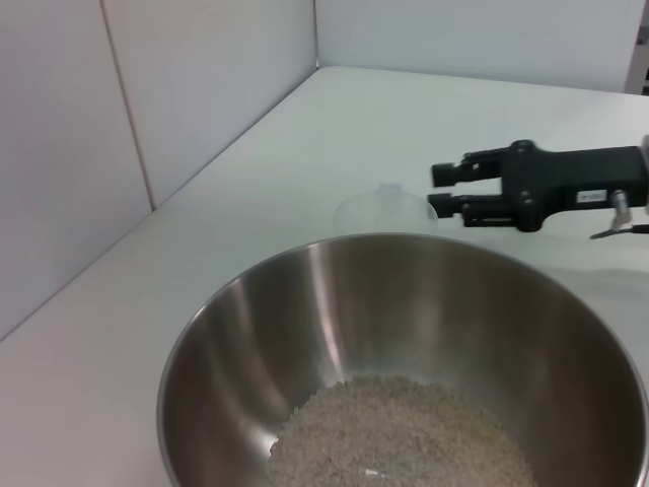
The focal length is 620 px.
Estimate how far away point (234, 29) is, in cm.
64.9
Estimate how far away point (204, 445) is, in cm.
31.2
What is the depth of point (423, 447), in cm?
35.2
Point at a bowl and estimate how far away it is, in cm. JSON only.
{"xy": [449, 314], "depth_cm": 38.4}
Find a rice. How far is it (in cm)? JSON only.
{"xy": [377, 431], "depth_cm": 36.2}
